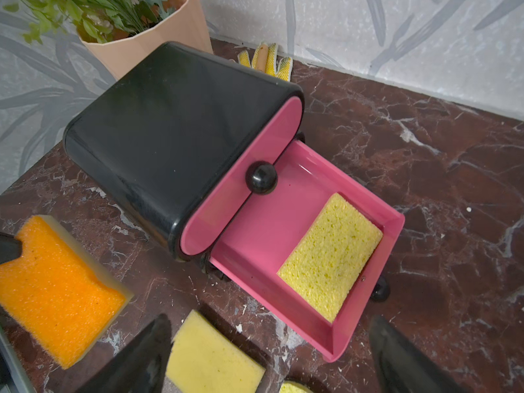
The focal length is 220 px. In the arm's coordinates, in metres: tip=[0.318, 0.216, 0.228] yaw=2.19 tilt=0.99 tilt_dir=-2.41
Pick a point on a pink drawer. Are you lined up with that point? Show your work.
Pink drawer: pixel (267, 218)
Spot straight below the gripper: (293, 328)
Error right in the image ≈ -0.026 m
Error up in the image ≈ 0.115 m
Image right, in the arm's axes = (cos(yaw), sin(yaw)) = (cos(2.19), sin(2.19)) = (-0.580, 0.814)
Image up, in the arm's axes = (-sin(yaw), cos(yaw)) = (-0.814, -0.580)
Move = error right × image right + error up × image up = -0.026 × (-0.580, 0.814) + 0.115 × (-0.814, -0.580) = (-0.079, -0.088) m
Target = tip + move = (0.318, 0.216) + (-0.079, -0.088) = (0.239, 0.128) m
Length of the move = √((-0.079)² + (-0.088)²) = 0.118 m
Lined up (within 0.02 m)? 0.118 ≥ 0.02, so no
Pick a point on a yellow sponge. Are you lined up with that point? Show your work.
Yellow sponge: pixel (331, 255)
Spot straight below the gripper: (293, 328)
Error right in the image ≈ 0.047 m
Error up in the image ≈ 0.072 m
Image right, in the arm's axes = (cos(yaw), sin(yaw)) = (cos(2.19), sin(2.19)) = (-0.580, 0.814)
Image up, in the arm's axes = (-sin(yaw), cos(yaw)) = (-0.814, -0.580)
Move = error right × image right + error up × image up = 0.047 × (-0.580, 0.814) + 0.072 × (-0.814, -0.580) = (-0.086, -0.004) m
Target = tip + move = (0.318, 0.216) + (-0.086, -0.004) = (0.232, 0.212) m
Length of the move = √((-0.086)² + (-0.004)²) = 0.086 m
Lined up (within 0.02 m)? 0.086 ≥ 0.02, so no
